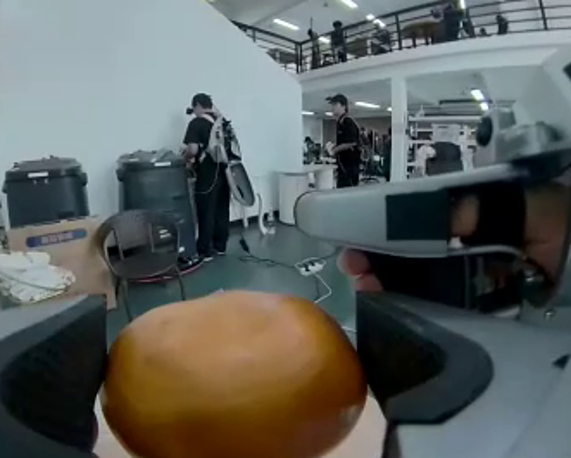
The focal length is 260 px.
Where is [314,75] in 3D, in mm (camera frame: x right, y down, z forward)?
(737, -3224, 5005)

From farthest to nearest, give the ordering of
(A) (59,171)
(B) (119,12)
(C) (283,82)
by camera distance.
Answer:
(C) (283,82)
(B) (119,12)
(A) (59,171)

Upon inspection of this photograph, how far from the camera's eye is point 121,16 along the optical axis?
1.580 metres

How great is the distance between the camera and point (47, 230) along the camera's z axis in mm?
1122

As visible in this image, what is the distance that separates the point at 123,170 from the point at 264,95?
7.278ft

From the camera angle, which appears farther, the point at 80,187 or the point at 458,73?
the point at 458,73

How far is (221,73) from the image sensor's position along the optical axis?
8.368 feet

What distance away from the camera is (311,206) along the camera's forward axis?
0.134 meters

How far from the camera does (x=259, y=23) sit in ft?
19.368

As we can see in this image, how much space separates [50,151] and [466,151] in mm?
5686

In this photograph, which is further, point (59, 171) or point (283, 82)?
point (283, 82)

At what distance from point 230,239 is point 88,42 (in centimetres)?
246.0

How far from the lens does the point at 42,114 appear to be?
141.2cm

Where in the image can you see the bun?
(233,388)

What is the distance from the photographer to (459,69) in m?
3.442

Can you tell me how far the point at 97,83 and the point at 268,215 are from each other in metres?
2.556

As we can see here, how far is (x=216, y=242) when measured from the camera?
2.441m

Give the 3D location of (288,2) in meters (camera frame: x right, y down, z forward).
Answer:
(0.346, -5.634, 5.133)
